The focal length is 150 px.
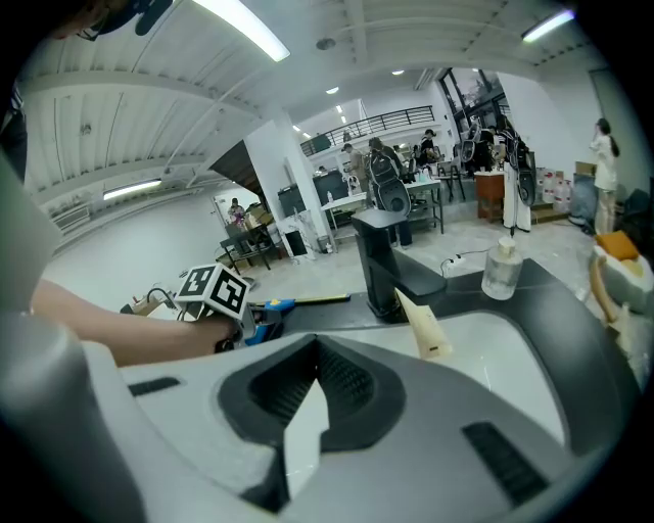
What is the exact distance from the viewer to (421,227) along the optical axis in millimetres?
2311

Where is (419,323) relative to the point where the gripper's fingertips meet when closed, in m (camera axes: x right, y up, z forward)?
(0.166, -0.047, 0.106)

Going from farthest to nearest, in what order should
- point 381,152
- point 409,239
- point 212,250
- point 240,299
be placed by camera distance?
point 212,250 > point 409,239 > point 381,152 > point 240,299

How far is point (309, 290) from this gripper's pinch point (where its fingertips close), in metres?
1.794

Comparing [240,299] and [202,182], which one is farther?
[202,182]

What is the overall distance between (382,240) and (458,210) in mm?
2974

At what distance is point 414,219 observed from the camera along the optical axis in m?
2.299

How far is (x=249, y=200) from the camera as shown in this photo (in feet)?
17.785

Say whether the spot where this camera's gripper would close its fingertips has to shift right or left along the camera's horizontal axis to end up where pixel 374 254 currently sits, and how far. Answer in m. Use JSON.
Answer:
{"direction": "right", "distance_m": 0.090}

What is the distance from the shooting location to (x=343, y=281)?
1.792 metres

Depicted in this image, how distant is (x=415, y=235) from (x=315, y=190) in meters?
1.808

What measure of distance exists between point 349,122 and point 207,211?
709.0 cm

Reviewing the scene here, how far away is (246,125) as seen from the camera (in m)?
2.039

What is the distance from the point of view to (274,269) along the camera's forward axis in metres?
2.853

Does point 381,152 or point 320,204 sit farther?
point 320,204

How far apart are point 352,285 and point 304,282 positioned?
2.325 feet

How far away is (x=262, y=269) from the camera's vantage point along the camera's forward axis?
10.119 ft

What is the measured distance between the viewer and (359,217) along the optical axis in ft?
0.728

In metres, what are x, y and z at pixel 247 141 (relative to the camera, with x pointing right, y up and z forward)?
(-1.412, 2.340, 2.398)

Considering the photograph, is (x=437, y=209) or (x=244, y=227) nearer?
(x=437, y=209)

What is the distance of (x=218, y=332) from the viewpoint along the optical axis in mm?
182

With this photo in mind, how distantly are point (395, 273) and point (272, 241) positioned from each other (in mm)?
3165

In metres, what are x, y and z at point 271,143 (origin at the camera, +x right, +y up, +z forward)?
(-1.153, 2.779, 3.029)

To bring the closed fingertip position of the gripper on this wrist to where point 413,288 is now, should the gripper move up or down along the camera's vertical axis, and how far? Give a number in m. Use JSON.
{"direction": "up", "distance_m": 0.024}

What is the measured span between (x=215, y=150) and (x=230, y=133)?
529 millimetres

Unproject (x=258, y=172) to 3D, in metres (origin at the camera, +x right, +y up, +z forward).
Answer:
(-1.222, 1.754, 2.667)

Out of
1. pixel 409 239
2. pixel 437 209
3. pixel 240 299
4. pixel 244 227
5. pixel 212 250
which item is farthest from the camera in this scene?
pixel 212 250
